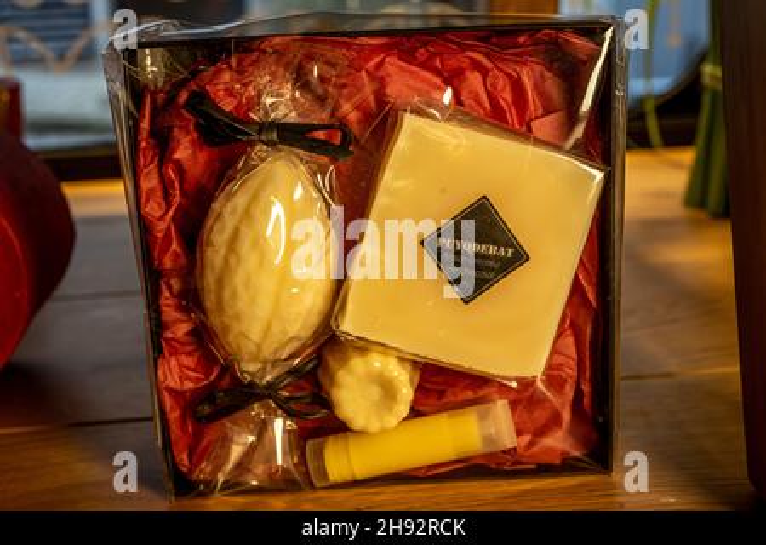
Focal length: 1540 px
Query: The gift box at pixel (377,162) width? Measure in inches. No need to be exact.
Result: 6in
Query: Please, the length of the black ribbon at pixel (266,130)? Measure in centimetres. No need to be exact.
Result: 5cm
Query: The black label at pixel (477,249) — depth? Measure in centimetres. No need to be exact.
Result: 50cm
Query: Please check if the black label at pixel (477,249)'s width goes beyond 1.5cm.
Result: Yes
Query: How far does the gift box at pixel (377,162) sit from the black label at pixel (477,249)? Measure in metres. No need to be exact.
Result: 0.04m
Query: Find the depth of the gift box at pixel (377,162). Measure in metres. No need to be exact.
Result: 0.51m
